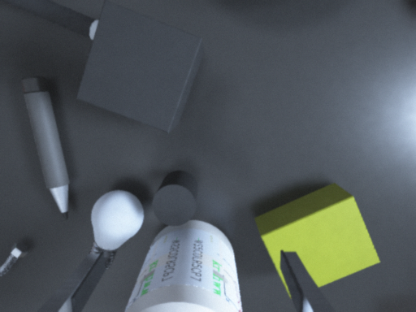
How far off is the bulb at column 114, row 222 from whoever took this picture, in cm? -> About 19.2 cm.
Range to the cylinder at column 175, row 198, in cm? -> About 18.5 cm.
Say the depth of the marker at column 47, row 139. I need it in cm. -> About 20.2 cm.
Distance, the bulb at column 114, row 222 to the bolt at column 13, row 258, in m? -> About 0.093 m.
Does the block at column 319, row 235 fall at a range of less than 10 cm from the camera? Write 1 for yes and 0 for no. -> 0
